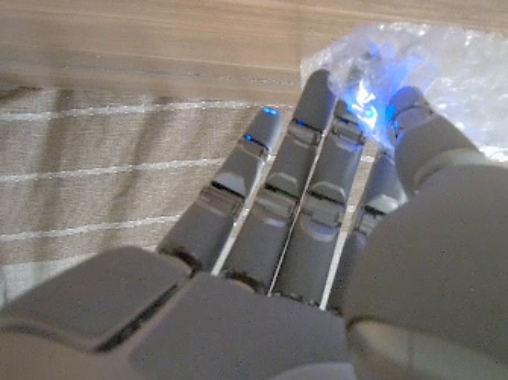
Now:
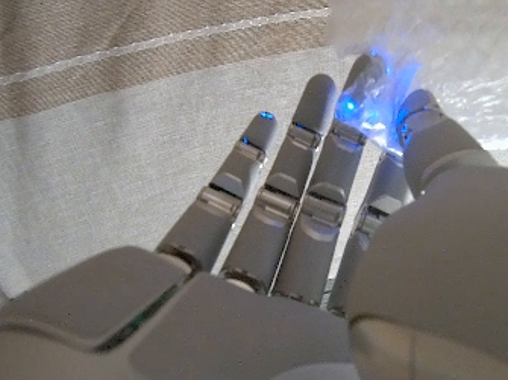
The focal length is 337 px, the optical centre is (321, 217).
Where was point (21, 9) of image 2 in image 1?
[136, 184]
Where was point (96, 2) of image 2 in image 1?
[187, 184]
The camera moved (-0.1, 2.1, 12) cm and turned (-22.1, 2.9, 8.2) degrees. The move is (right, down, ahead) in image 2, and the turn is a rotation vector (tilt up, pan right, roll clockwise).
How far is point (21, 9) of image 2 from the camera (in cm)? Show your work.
Match in image 1: (136, 184)
Lens distortion: small, but non-square pixels can throw off triangulation
Estimated depth ≈ 49.6 cm
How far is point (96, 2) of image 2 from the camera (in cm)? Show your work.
Match in image 1: (187, 184)
Lens distortion: small, but non-square pixels can throw off triangulation
Estimated depth ≈ 51.7 cm
